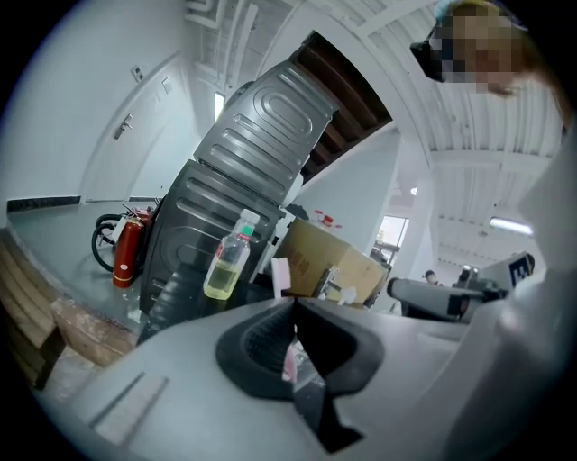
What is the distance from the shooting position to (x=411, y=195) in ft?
6.475

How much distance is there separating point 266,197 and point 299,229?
0.362 metres

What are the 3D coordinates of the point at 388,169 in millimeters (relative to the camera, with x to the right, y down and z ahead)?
(998, -627, 1152)

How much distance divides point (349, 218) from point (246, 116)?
1226mm

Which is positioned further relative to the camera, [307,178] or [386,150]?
[307,178]

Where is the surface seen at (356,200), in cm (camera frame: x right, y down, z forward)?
(70.2, -32.5, 135.0)

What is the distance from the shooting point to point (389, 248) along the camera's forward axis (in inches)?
122.47

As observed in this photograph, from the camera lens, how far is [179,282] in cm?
23.8

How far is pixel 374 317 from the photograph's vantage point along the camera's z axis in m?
0.060

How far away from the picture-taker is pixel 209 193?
1.707 feet

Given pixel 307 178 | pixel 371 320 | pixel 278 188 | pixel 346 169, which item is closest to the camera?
pixel 371 320

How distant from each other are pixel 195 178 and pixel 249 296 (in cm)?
51.1

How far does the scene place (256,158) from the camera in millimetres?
578

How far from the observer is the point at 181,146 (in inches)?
90.76

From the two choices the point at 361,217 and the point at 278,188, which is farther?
the point at 361,217

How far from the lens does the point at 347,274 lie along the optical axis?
621 mm

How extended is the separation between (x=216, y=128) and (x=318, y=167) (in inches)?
68.05
